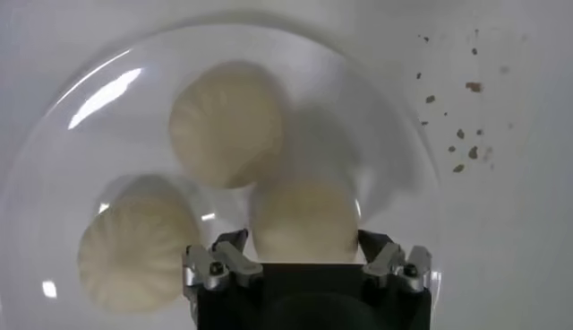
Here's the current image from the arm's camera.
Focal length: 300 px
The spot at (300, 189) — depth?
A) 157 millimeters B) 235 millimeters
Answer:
B
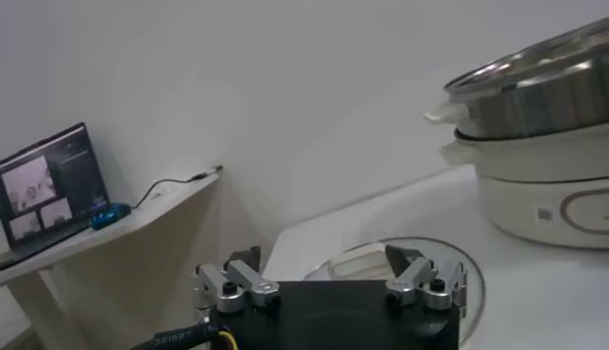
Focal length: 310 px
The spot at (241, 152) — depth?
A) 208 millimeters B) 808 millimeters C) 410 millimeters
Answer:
B
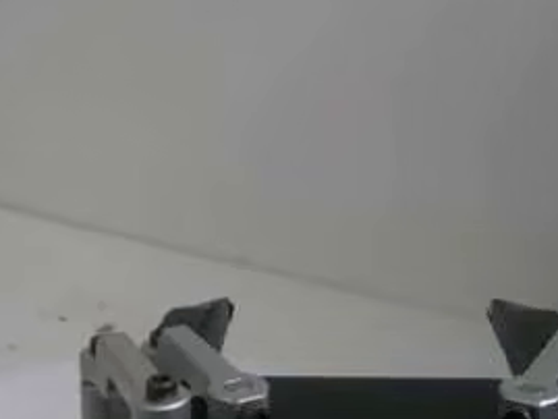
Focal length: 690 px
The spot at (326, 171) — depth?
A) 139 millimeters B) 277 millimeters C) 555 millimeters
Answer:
C
